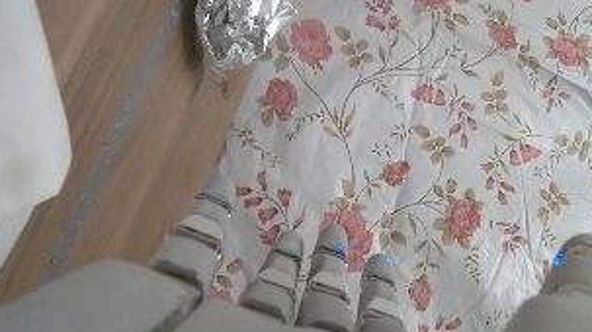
Straight-line distance, pixel (489,182) to pixel (36,233) (inches)? Answer: 22.4 in
Straight-line distance, pixel (4,209) to pixel (516,241) (inches)? Answer: 23.9 in
Straight-line distance, pixel (120,139) to pixel (260,206) (inches)? Answer: 11.3 in
Check whether pixel (299,40) lies at a greater depth than pixel (36,233). (Y/N) Answer: Y
Let me know the depth of pixel (4,209). [inches] Answer: 8.8 in
